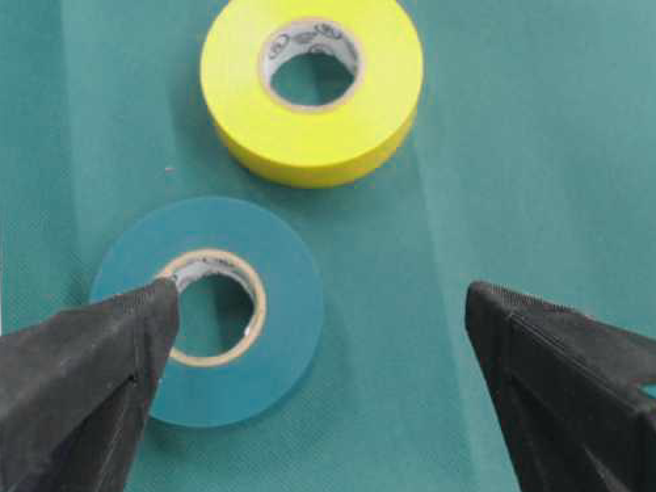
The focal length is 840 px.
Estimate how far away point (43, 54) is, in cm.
30.5
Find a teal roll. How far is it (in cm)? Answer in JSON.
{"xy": [221, 390], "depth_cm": 24.8}
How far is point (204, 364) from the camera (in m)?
0.25
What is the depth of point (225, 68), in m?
0.28
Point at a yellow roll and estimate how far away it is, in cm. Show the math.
Pixel: (293, 13)
Endpoints: (201, 78), (421, 78)
Size in the image = 421 - 201 = 220 px
True size ≈ 7.3 cm
Depth = focal length * true size / size in the image = 840 * 7.3 / 220 = 27.9 cm
